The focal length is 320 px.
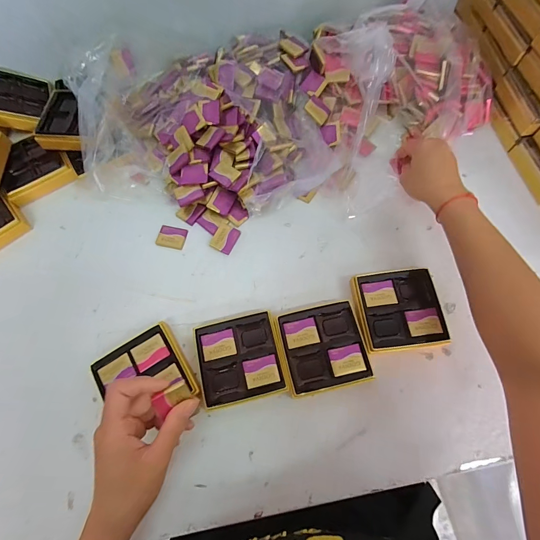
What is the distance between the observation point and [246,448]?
365mm

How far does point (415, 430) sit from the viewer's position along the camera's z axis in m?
0.364

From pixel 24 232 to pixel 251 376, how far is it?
0.408 m

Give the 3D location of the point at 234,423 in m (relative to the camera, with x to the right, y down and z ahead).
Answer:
(-0.041, 0.182, 0.375)

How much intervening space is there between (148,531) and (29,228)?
439 mm

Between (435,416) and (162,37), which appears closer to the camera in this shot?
(435,416)

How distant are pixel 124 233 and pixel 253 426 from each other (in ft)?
1.074

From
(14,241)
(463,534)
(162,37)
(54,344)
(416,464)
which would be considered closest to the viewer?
(416,464)

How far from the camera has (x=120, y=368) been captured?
1.220 feet

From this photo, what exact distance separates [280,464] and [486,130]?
576 mm

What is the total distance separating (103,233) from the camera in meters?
0.477

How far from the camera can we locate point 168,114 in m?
0.502

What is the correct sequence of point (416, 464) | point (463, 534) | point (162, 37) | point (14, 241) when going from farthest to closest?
point (463, 534)
point (162, 37)
point (14, 241)
point (416, 464)

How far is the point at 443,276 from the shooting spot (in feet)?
1.412

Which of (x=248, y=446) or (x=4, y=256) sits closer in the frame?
(x=248, y=446)

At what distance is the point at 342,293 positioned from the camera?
1.386ft

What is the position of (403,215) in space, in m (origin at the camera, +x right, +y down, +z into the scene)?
(0.195, -0.079, 0.465)

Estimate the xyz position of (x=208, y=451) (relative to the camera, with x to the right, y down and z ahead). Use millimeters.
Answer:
(-71, 209, 366)

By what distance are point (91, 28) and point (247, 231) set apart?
0.418m

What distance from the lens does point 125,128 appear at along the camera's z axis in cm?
48.3

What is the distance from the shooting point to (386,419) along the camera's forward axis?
1.201 feet

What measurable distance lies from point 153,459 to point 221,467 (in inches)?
4.79

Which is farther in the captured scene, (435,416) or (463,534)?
(463,534)
